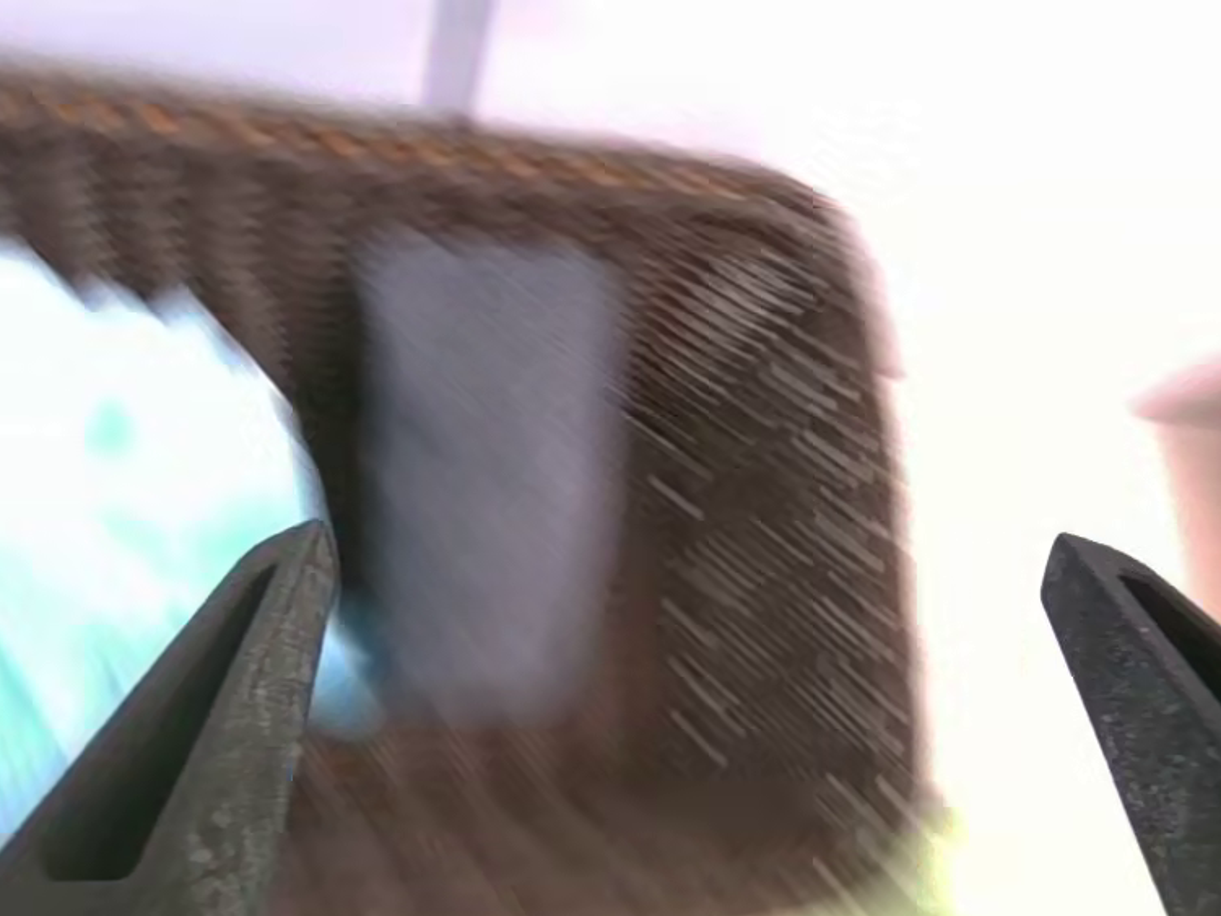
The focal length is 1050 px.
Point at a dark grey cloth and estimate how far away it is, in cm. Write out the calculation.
Location: (493, 319)
Endpoints: (489, 246), (505, 721)
Size in the image = √((505 − 489)² + (721 − 246)²) = 475 px
Real size ≈ 13.6 cm
Depth = focal length × real size / size in the image = 1050 × 13.6 / 475 = 30.1 cm
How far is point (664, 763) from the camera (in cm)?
31.7
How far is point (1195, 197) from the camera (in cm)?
33.9
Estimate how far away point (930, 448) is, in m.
0.417
